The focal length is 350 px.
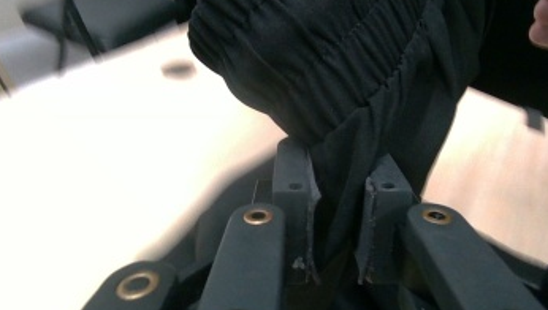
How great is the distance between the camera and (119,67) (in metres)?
0.477

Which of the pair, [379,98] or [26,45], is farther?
[26,45]

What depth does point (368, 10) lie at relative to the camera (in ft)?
0.303

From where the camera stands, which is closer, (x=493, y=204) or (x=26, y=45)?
(x=493, y=204)

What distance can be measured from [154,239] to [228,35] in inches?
9.72

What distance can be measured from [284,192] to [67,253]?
0.275 meters

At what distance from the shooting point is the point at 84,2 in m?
1.147

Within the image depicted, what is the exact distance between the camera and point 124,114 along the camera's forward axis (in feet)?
1.343

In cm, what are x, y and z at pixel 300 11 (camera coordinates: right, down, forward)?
(0.7, -3.7, 8.6)

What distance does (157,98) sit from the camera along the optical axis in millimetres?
433

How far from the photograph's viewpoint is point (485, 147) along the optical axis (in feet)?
1.309

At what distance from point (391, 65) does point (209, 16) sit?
53 mm

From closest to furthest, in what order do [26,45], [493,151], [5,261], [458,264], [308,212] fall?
[458,264], [308,212], [5,261], [493,151], [26,45]

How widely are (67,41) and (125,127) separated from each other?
0.854 meters

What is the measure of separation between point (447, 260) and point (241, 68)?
2.68 inches

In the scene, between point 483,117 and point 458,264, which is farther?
point 483,117

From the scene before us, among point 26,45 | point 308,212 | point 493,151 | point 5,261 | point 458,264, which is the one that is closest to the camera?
point 458,264

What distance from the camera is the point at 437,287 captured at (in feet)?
0.174

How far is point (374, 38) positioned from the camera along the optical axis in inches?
3.67

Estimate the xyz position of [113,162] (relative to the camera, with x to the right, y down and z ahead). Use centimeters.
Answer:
(-16.2, 0.7, 35.7)

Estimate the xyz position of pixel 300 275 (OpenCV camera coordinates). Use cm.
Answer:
(0.6, 2.9, 8.3)

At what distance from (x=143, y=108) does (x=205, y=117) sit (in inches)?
2.99

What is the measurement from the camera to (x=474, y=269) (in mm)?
54
